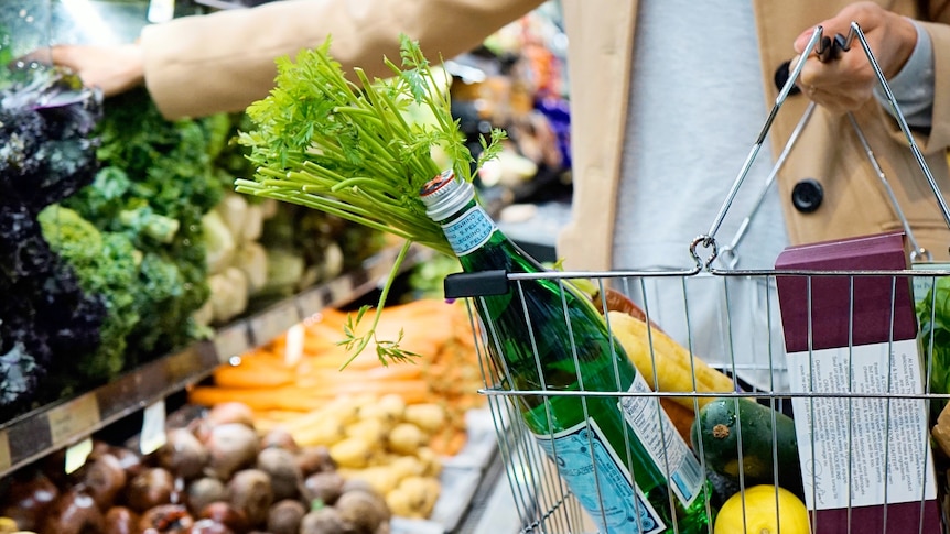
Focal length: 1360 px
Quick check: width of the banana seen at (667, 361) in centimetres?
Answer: 3.5 centimeters
